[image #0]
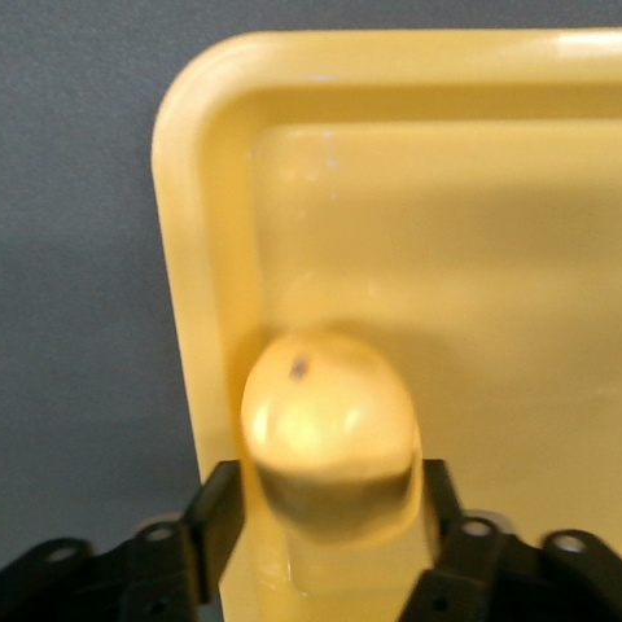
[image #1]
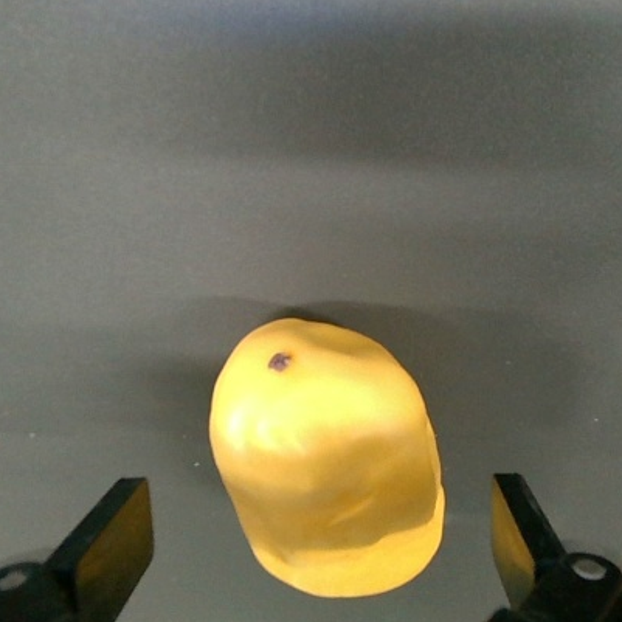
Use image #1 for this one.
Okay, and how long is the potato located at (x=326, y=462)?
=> around 80 mm
